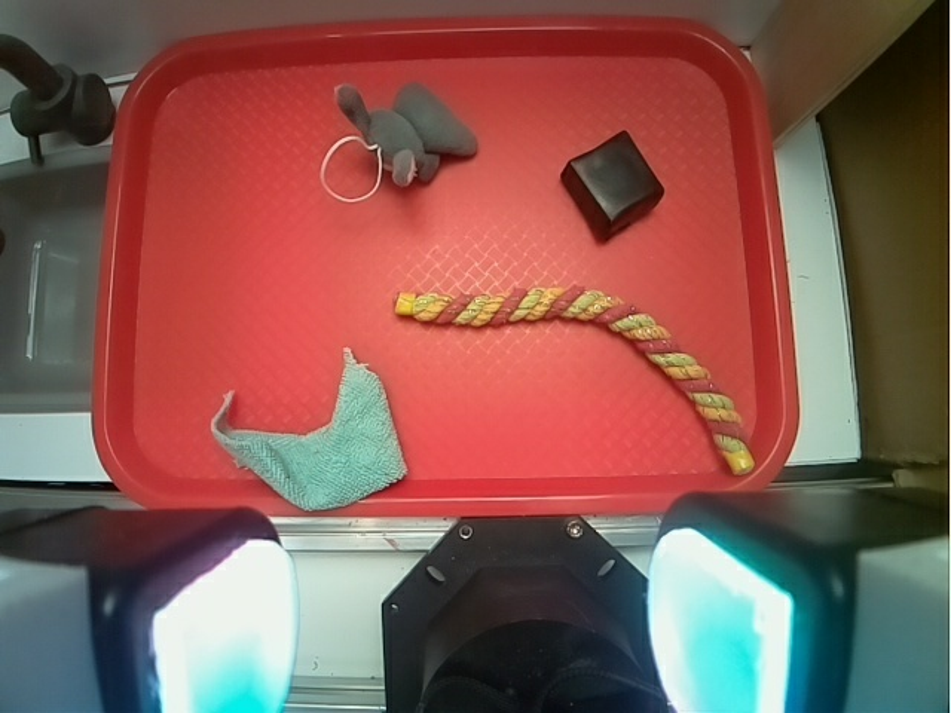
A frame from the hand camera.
With the red tray near (446, 490) as the reference, is the grey plush toy down or up on screen?
up

To get the light blue cloth near (315, 441) over to the black block near (612, 181), would it have to go right or left in the image?
right

In image coordinates, is the black block near (612, 181) located right or left of the grey plush toy?
right

If the red tray near (446, 490) marks the destination, how far should the light blue cloth near (315, 441) travel left/right, up/down and forward/back as the camera sees it? Give it in millimetres. Roughly is fine. Positive means right and down and forward.
(+77, +29, +2)

Is the black block near (612, 181) narrow enough to fit between fingers that open to 20 millimeters? Write 1 for yes and 0 for no.
0

Answer up or down. In the frame, which way is the light blue cloth near (315, 441) from the black block near (612, 181)?
down

